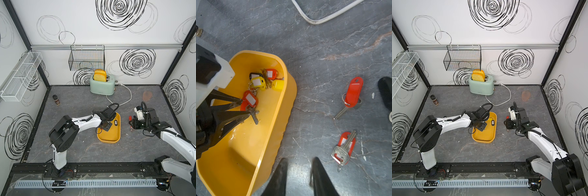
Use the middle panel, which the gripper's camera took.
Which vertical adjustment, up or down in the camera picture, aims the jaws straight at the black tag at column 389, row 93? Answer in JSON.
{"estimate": "up"}
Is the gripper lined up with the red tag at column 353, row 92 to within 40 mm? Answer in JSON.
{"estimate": false}
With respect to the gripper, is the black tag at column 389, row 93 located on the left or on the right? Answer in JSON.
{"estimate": "right"}
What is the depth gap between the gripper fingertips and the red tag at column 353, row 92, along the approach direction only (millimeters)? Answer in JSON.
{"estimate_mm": 97}
